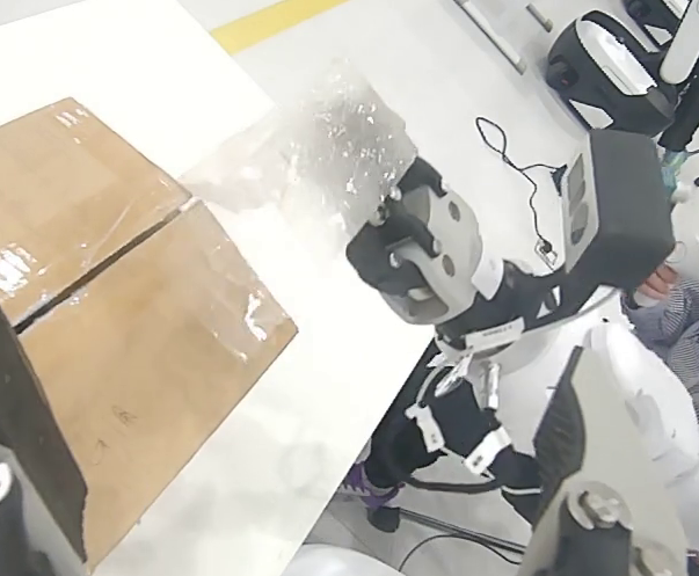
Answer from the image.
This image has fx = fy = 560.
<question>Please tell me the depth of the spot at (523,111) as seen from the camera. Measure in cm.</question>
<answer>280</answer>
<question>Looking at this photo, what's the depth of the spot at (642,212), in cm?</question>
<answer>23</answer>
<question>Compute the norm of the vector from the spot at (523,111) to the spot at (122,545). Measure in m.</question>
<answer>2.80</answer>
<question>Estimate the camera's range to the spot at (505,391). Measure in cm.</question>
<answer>34</answer>
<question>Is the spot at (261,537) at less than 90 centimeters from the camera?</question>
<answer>Yep.</answer>
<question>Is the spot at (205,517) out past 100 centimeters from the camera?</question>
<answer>Nope.</answer>
